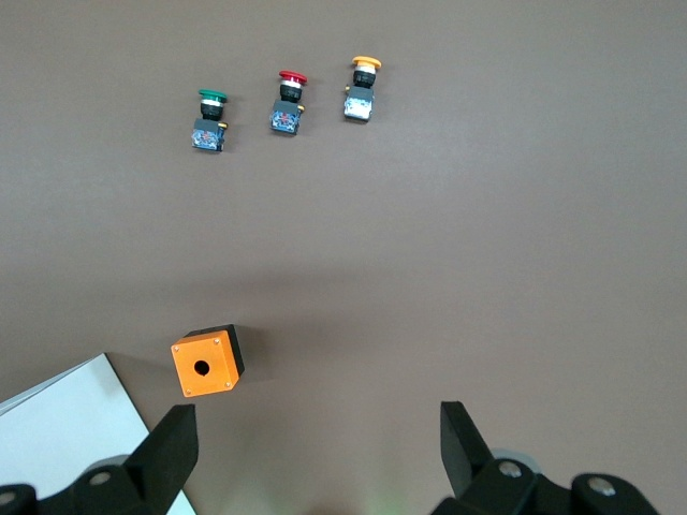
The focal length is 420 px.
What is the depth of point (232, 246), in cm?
61.3
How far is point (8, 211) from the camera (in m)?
0.61
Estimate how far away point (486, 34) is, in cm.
55.8
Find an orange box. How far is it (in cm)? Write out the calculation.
Position in the image: (208, 362)
Edges: (176, 369), (239, 354)
Apparent size = √((239 − 176)² + (369 − 354)²) = 65 px
Physical size ≈ 8.7 cm
Depth = focal length × physical size / apparent size = 420 × 8.7 / 65 = 56.2 cm
